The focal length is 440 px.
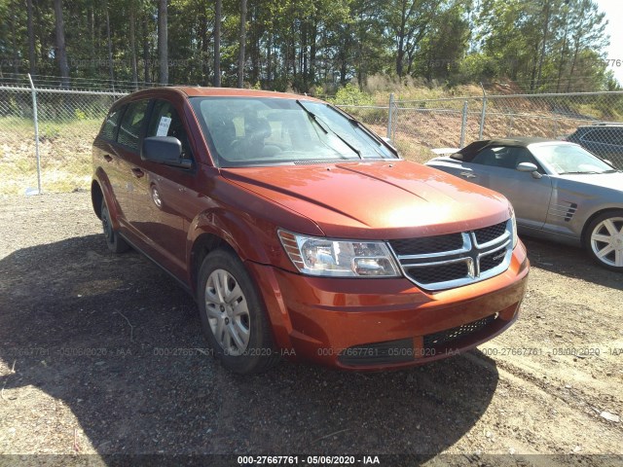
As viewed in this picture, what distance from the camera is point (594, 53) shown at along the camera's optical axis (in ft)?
124

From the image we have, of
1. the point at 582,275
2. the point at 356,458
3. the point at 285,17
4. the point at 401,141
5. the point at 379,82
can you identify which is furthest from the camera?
the point at 285,17

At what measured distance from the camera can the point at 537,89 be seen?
123 ft

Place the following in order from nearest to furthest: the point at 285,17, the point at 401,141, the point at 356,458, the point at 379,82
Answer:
1. the point at 356,458
2. the point at 401,141
3. the point at 379,82
4. the point at 285,17

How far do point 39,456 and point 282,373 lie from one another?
135cm

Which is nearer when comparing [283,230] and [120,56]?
[283,230]

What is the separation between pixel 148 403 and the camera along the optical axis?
8.29 ft

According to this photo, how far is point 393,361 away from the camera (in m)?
2.21

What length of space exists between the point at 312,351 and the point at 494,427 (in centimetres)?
109

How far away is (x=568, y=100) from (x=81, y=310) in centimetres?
2108

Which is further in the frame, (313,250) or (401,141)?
(401,141)

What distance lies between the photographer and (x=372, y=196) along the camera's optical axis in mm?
2527

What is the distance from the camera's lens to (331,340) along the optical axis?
2.16 meters

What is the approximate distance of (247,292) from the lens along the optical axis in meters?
2.44

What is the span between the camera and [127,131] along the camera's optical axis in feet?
14.2

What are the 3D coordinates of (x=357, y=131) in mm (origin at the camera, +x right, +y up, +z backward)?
(419, 921, -3982)

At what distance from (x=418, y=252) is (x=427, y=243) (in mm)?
76

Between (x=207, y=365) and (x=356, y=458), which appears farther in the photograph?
(x=207, y=365)

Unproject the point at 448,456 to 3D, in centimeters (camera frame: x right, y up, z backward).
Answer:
(67, -110, -216)

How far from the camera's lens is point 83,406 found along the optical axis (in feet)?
8.20

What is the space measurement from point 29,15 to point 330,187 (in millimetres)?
35325

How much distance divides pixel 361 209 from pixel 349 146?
140 centimetres

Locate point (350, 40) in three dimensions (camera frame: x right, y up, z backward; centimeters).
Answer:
(434, 2127, -4841)
